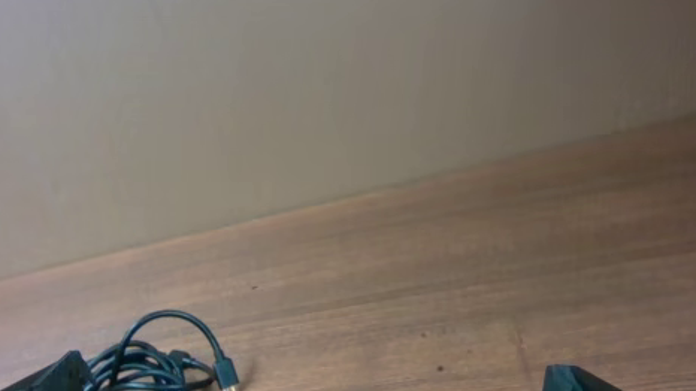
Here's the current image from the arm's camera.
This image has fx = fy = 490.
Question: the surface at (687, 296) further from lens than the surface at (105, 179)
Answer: No.

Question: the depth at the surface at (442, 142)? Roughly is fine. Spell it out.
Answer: Twenty-four inches.

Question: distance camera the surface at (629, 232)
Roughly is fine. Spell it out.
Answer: Sixteen inches.

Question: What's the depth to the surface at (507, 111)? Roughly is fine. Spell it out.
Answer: Twenty-three inches.

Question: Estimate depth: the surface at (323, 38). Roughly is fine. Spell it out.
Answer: Twenty-two inches.

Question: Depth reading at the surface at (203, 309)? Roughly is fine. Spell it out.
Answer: Nineteen inches.

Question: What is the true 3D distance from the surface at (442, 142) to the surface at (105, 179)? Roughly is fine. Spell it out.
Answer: Eighteen inches.

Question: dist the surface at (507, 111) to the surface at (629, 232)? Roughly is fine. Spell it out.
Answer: Nine inches.

